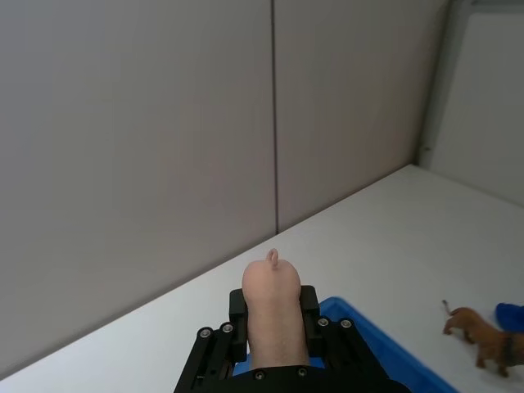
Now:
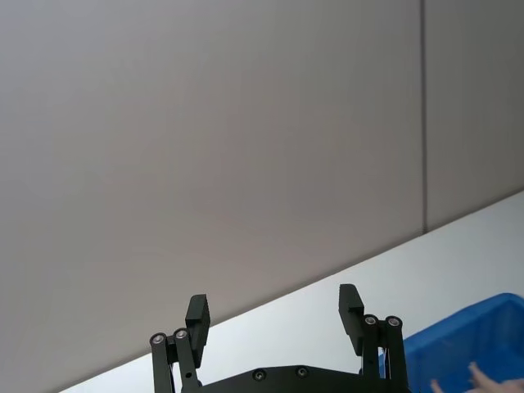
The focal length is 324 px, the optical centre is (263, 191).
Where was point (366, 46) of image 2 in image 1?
[218, 49]
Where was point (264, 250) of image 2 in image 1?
[104, 268]
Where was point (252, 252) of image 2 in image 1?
[88, 271]
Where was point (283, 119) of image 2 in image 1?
[122, 122]
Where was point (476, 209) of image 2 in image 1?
[321, 209]
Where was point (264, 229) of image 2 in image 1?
[102, 245]
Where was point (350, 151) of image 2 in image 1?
[202, 157]
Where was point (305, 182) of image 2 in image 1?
[152, 191]
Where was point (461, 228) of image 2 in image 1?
[307, 228]
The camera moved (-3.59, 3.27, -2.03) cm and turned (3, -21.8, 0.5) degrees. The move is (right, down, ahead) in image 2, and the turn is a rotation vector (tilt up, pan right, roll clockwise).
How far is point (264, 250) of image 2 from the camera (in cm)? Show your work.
Match in image 1: (104, 268)
Lens distortion: small
Without the rotation = (104, 268) rotated by (-3, 21.8, -0.5) degrees = (238, 278)
Shift in y = 278 - 250 = 28 px
Pixels from centre = 278 - 191 = 87 px
Depth = (focal length × move down - pixels from centre × move ahead) / shift = (324 × 3.27 - 87 × (-2.03)) / 28 = (1059.48 - (-176.61)) / 28 = 1236.09 / 28 = 44.1 cm
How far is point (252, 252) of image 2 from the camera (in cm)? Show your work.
Match in image 1: (88, 271)
Lens distortion: small
Without the rotation = (88, 271) rotated by (-3, 21.8, -0.5) degrees = (225, 280)
Shift in y = 280 - 252 = 28 px
Pixels from centre = 280 - 191 = 89 px
Depth = (focal length × move down - pixels from centre × move ahead) / shift = (324 × 3.27 - 89 × (-2.03)) / 28 = (1059.48 - (-180.67)) / 28 = 1240.15 / 28 = 44.3 cm
